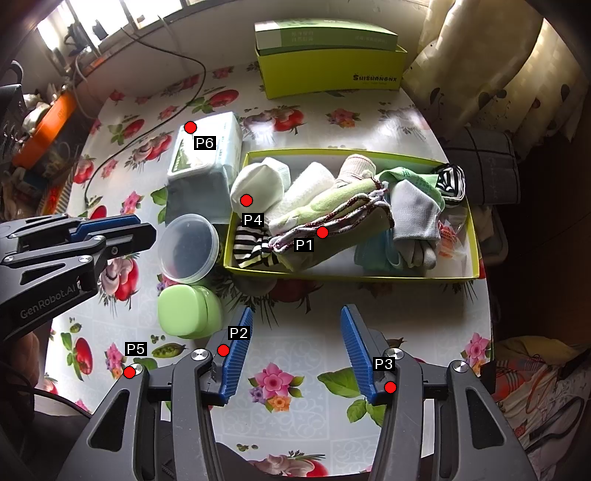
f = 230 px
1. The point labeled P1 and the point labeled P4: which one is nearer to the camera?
the point labeled P1
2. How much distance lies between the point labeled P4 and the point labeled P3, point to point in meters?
0.206 m
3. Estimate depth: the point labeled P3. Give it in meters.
0.066 m
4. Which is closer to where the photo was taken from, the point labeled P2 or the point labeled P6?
the point labeled P2
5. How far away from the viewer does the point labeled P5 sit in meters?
0.061 m
